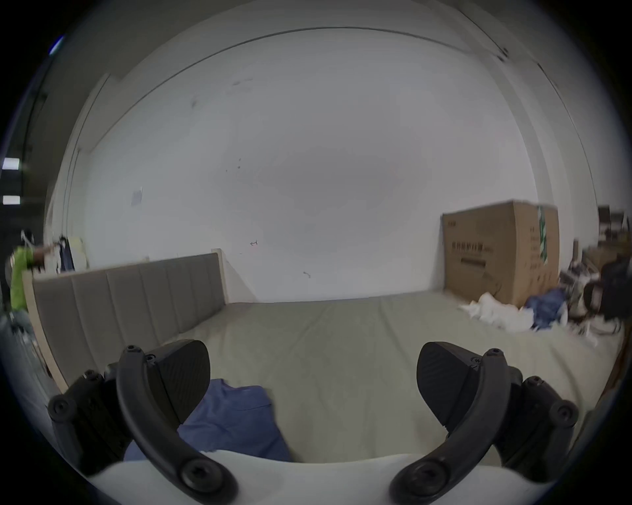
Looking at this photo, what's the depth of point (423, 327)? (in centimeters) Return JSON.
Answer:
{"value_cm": 61.7}
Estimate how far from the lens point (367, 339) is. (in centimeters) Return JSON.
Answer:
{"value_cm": 60.9}
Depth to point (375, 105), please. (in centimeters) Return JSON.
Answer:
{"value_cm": 103.5}
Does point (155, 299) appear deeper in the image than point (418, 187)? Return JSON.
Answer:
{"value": false}
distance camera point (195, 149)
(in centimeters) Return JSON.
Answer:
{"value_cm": 117.9}
